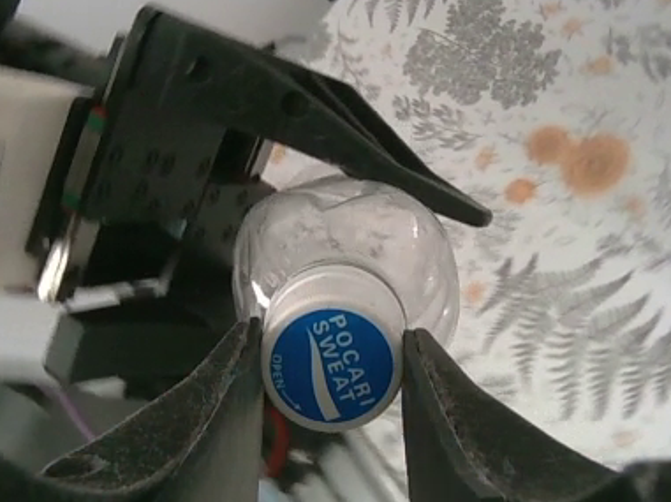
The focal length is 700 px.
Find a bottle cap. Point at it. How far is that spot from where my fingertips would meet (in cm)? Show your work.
Where the fingertips would meet: at (336, 338), depth ≈ 14.9 cm
Bottle cap: at (335, 317), depth ≈ 13.5 cm
Forward = object depth − fingertip depth = 13.5 − 14.9 = -1.4 cm
Right of the fingertips ≈ 0.0 cm
Down from the fingertips ≈ -0.6 cm
Total distance = √(forward² + right² + down²) = √((-1.4)² + 0.0² + (-0.6)²) = 1.5 cm
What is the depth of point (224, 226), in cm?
24.8
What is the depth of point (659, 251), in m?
0.425
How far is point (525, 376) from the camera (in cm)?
45.3
